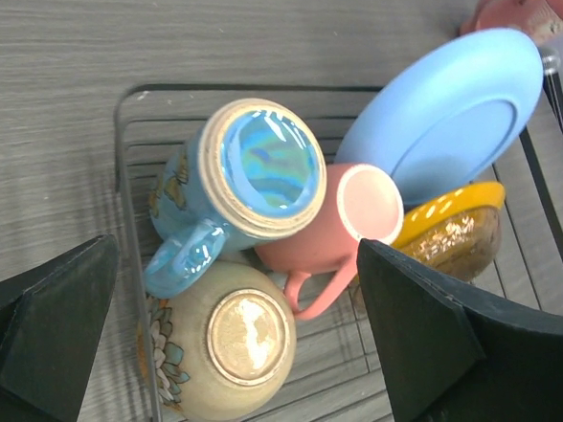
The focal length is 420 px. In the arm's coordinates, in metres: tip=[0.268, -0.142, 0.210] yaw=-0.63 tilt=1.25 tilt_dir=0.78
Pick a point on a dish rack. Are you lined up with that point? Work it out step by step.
Dish rack: pixel (154, 88)
Where the gripper would land if lowered vertically: (166, 277)
Gap right in the image ≈ 0.005 m, after correcting for the viewing angle (in raw pixels, the point is left of the landing spot)
Gap up in the image ≈ 0.180 m
Image right, in the arm's axes = (cos(yaw), sin(yaw)) = (cos(-0.63), sin(-0.63)) = (0.808, -0.589)
Image up, in the arm's axes = (-sin(yaw), cos(yaw)) = (0.589, 0.808)
Move = gap right × image right + gap up × image up = 0.005 × (0.808, -0.589) + 0.180 × (0.589, 0.808) = (0.110, 0.142) m
New position = tip + move = (0.268, -0.142) + (0.110, 0.142) = (0.378, 0.000) m
Distance to move = √(0.110² + 0.142²) = 0.180 m
Lined up (within 0.02 m)? 0.180 ≥ 0.02, so no
